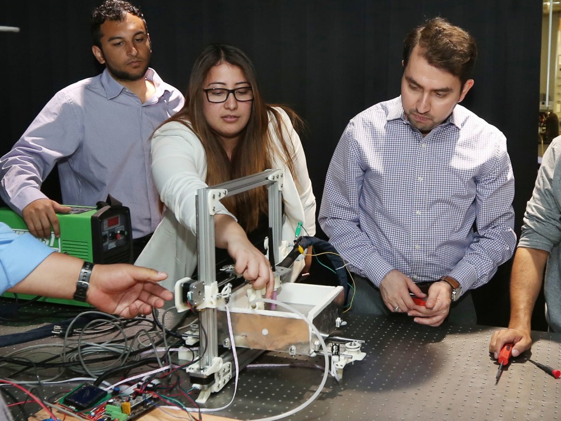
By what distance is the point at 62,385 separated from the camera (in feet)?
4.59

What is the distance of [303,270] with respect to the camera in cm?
196

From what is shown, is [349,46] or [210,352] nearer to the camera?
[210,352]

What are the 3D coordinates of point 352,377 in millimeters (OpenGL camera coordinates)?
(164, -382, -1410)

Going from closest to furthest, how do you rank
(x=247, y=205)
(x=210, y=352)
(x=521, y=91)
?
(x=210, y=352) < (x=247, y=205) < (x=521, y=91)

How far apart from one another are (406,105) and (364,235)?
441 mm

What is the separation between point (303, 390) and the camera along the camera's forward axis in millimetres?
1356

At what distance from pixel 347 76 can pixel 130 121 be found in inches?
41.1

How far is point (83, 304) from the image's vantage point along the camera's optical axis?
1.89 meters

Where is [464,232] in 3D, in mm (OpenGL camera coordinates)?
(597, -72, -2000)

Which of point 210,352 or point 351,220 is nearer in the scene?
point 210,352

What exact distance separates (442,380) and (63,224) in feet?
3.95

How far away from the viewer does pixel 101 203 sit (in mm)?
1897

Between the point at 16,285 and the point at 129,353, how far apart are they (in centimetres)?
35

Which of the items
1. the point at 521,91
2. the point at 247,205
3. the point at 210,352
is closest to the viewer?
the point at 210,352

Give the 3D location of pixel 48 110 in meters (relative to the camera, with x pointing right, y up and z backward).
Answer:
(-0.97, 0.42, -2.59)

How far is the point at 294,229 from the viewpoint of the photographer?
182 centimetres

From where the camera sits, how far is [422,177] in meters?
1.97

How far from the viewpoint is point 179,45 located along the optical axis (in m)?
3.20

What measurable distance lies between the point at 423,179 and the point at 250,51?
145 cm

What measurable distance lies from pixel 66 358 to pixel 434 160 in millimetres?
1230

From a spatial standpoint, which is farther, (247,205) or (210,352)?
(247,205)

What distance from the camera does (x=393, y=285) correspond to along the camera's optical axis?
1.85m
